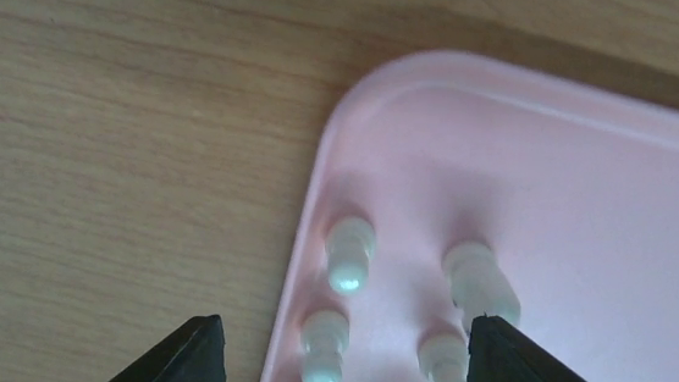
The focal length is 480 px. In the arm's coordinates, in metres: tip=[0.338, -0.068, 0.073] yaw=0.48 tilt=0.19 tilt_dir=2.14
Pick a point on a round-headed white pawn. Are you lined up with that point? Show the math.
Round-headed white pawn: pixel (351, 244)
Spot straight below the gripper: (350, 275)
Offset right in the picture ≈ 0.000 m
Offset up in the picture ≈ 0.004 m
Picture right, in the arm's axes = (cos(yaw), sin(yaw)) = (cos(0.48), sin(0.48)) = (0.887, 0.462)
Picture up, in the arm's axes = (-sin(yaw), cos(yaw)) = (-0.462, 0.887)
Move = offset right * picture right + offset up * picture up = 0.000 * (0.887, 0.462) + 0.004 * (-0.462, 0.887) = (-0.002, 0.004) m
Target = tip + move = (0.338, -0.068) + (-0.002, 0.004) = (0.336, -0.064) m
Distance to move = sqrt((-0.002)^2 + 0.004^2) = 0.004 m
Lined up (within 0.02 m)? 0.004 < 0.02, so yes
